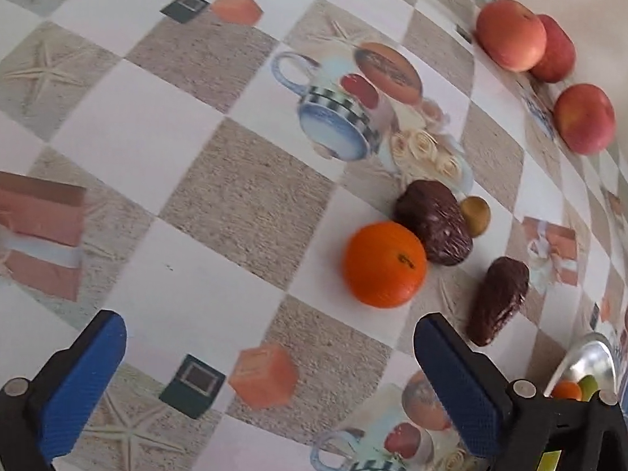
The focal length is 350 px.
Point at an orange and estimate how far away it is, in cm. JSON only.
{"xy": [385, 266], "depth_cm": 13.7}
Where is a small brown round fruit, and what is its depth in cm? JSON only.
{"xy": [476, 212], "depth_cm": 17.3}
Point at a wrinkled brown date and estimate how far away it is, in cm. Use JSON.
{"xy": [426, 209], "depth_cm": 15.1}
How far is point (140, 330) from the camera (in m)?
0.13
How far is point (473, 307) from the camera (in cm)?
17.9
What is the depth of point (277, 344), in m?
0.14
